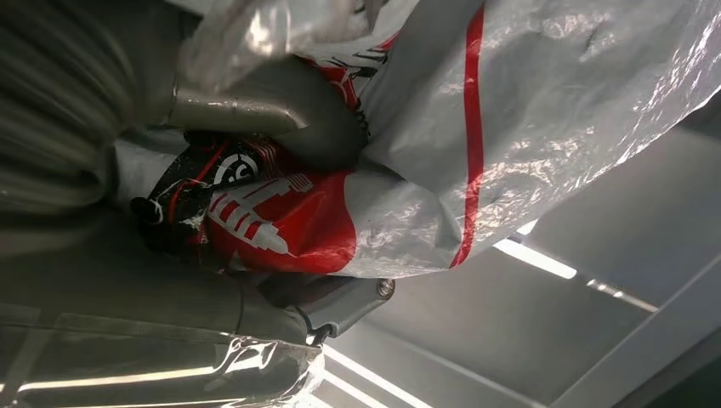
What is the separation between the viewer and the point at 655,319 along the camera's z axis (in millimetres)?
2158
